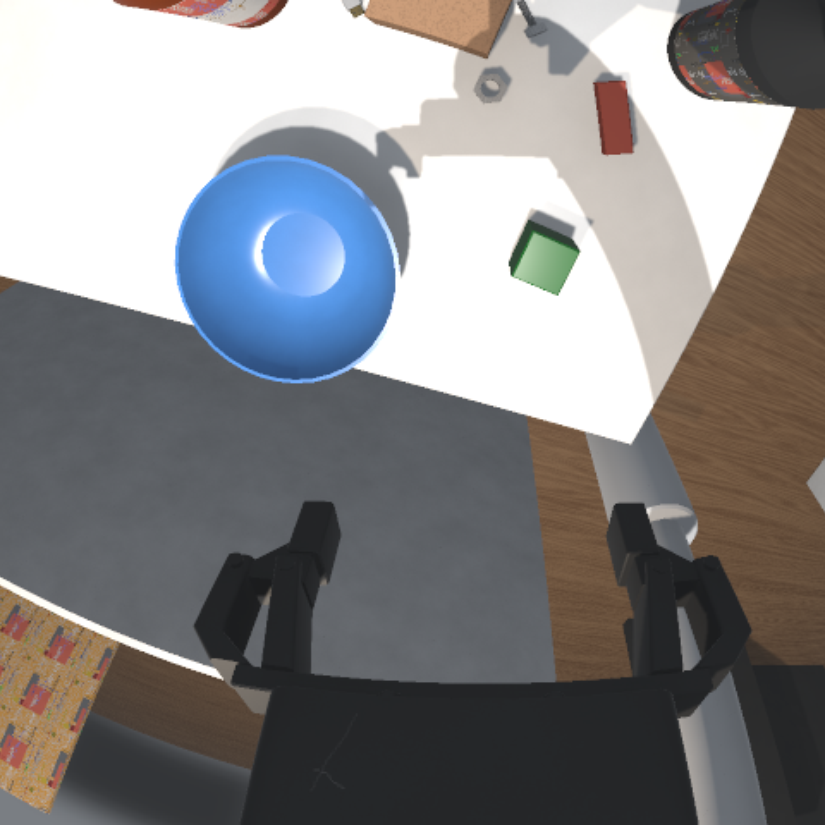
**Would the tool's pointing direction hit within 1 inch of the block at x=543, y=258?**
nope

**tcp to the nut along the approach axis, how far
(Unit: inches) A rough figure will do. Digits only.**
10

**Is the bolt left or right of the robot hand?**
right

